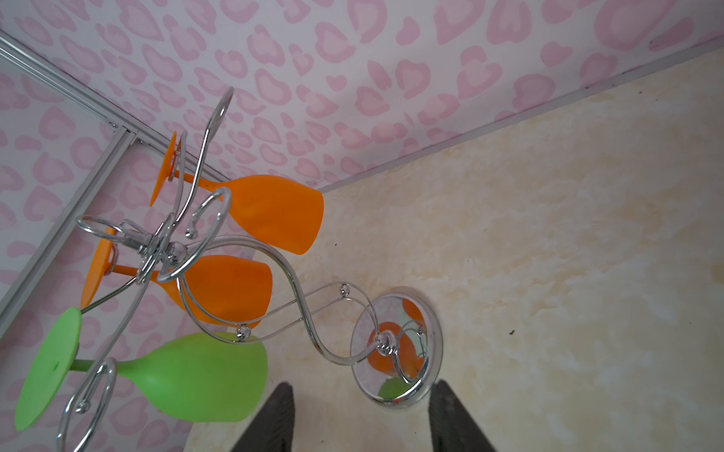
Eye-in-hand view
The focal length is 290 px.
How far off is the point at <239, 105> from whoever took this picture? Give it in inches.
24 in.
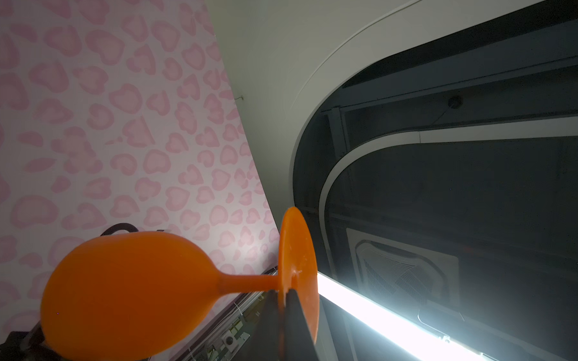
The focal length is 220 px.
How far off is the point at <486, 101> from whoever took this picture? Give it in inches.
67 in.
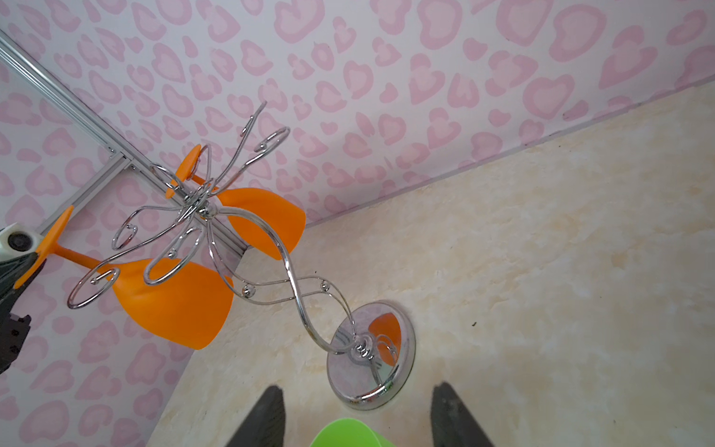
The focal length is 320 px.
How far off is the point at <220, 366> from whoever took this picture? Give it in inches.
27 in.
